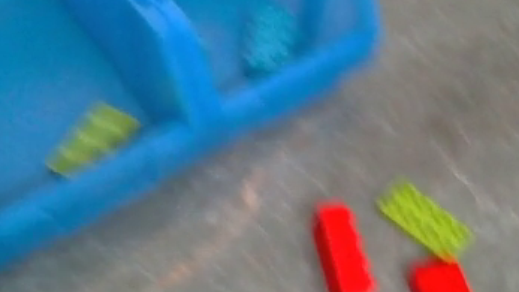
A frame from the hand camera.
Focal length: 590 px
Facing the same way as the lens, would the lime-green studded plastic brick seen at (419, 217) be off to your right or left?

Right

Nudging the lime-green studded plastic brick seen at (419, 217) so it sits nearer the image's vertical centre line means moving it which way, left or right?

Left

